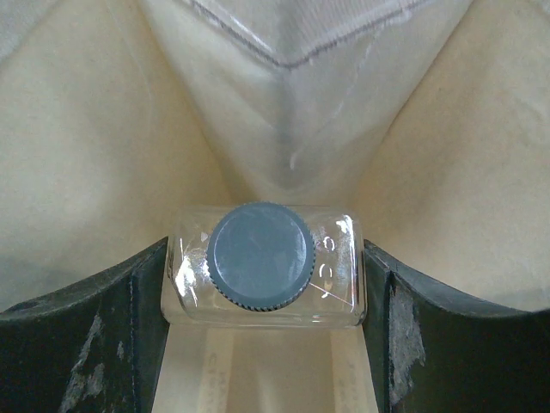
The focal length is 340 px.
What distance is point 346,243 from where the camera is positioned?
0.129m

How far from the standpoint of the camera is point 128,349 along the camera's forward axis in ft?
0.295

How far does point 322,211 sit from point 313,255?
25 mm

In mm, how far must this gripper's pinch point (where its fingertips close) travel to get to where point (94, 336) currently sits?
86

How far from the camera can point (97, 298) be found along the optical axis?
7.8 centimetres

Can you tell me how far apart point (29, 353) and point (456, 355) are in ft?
0.250

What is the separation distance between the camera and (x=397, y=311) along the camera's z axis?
0.096m

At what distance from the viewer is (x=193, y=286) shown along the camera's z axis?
0.120 metres

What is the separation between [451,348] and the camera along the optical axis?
6.7cm

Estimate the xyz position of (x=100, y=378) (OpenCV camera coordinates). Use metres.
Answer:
(-0.041, 0.039, 0.075)

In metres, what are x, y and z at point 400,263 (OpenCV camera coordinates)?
(0.039, 0.020, 0.112)

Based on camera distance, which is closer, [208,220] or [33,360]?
[33,360]

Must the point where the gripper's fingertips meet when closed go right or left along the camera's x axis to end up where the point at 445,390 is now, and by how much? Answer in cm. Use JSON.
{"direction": "right", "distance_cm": 3.8}

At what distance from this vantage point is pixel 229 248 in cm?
11.1

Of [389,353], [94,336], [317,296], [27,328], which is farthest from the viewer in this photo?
[317,296]

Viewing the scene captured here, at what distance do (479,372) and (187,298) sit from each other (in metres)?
0.090

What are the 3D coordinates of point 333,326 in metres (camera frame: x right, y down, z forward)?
(0.019, 0.045, 0.123)

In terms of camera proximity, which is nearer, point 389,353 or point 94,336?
point 94,336

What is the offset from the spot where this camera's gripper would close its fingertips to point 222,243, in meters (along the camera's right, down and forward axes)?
(-0.017, -0.004, -0.038)

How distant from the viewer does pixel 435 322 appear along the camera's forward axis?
0.074 meters

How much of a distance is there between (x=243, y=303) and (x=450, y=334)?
0.201 ft

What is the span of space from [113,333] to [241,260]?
0.138ft

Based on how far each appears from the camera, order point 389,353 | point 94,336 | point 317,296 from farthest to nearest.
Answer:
point 317,296 → point 389,353 → point 94,336

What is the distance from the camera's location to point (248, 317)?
0.118 m
